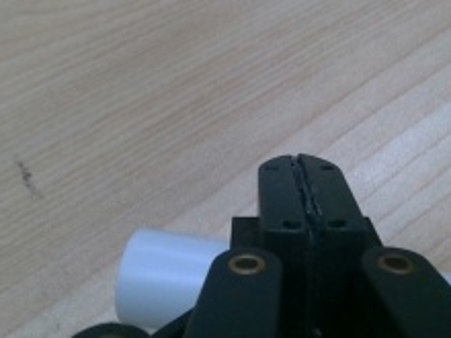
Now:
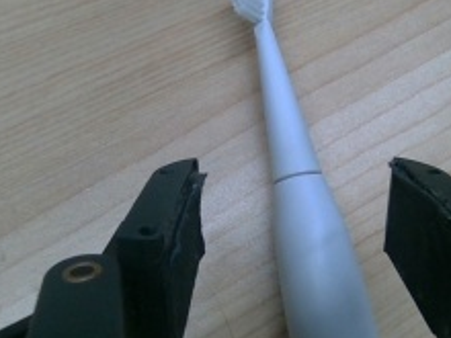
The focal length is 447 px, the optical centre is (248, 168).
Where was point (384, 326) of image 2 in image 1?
out of view
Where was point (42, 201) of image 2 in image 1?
[96, 259]
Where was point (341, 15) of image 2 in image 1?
[397, 26]
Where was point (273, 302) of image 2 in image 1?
out of view
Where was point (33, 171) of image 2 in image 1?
[84, 225]
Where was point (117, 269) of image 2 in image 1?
on the gripper
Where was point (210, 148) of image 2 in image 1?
hidden
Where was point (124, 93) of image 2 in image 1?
[174, 132]
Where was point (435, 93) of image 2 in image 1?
out of view
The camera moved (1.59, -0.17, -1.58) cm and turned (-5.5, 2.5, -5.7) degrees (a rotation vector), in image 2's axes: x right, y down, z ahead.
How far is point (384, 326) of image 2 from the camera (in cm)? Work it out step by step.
In image 1: out of view, so can't triangulate
Estimated depth ≈ 14.0 cm
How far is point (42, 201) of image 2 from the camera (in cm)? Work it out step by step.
In image 1: (96, 259)
Lens distortion: small
Without the rotation = (96, 259) rotated by (5.5, -2.5, 5.7) degrees = (70, 200)
Shift in x = 70 - 42 = 28 px
Pixels from centre = 70 - 248 = -178 px
Depth = (focal length × move right - pixels from centre × move ahead) / shift = (447 × 1.59 - (-178) × (-1.58)) / 28 = (710.73 - 281.24) / 28 = 429.49 / 28 = 15.3 cm
